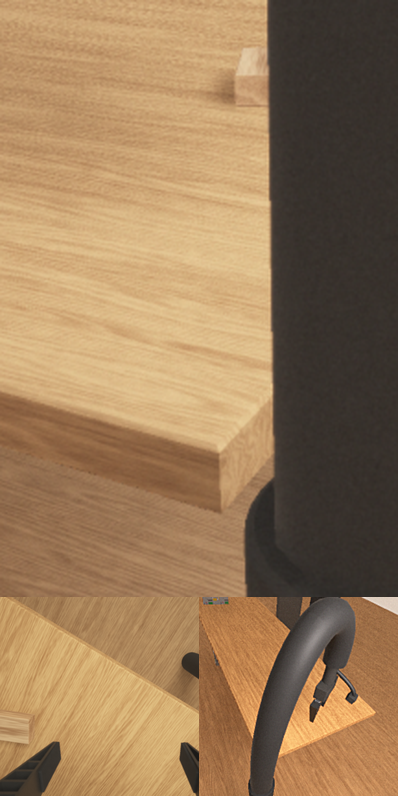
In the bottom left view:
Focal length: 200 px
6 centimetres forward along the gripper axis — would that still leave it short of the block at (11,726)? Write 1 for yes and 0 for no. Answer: 1
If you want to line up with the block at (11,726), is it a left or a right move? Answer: Left.
